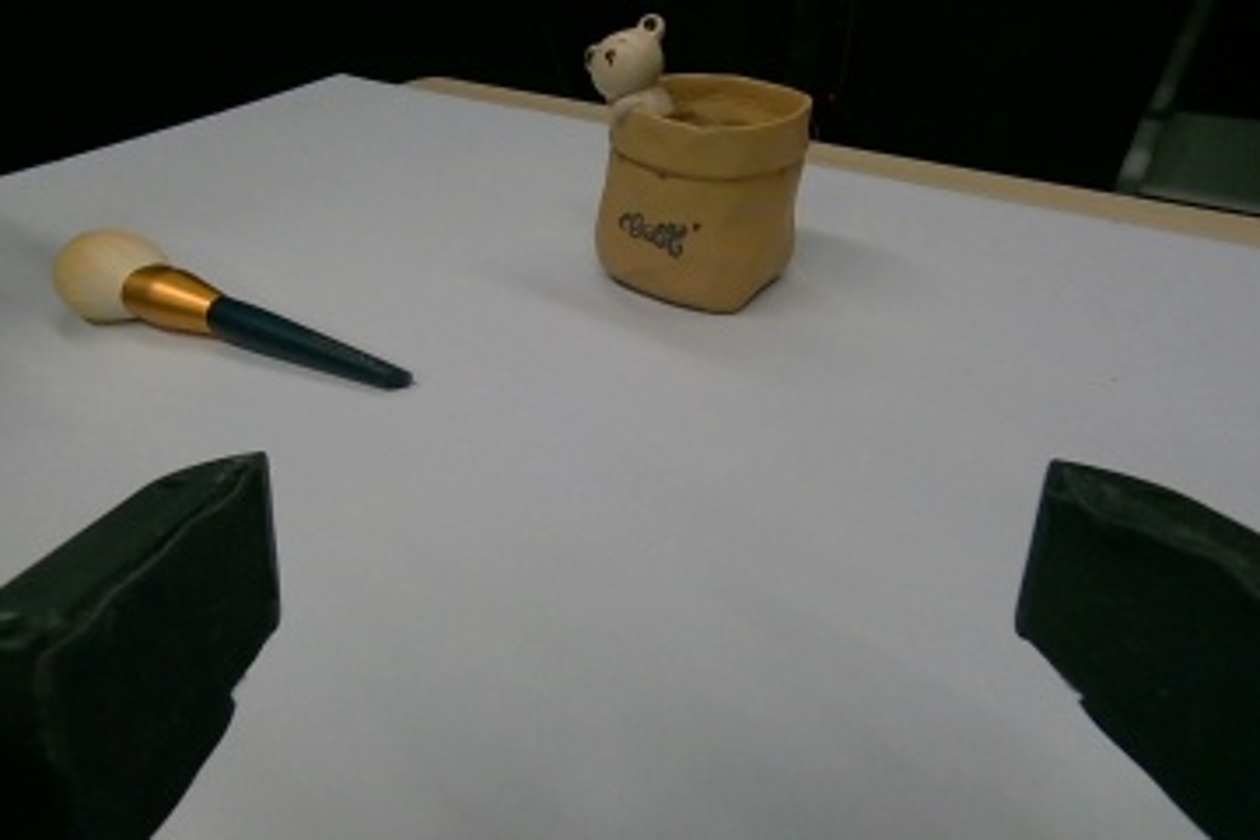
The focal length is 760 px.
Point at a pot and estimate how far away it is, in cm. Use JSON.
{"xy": [698, 187], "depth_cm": 28.6}
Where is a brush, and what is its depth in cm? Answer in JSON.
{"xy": [204, 309], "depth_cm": 31.6}
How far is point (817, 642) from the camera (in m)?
0.189
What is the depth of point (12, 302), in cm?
37.0
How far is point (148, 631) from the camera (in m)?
0.063
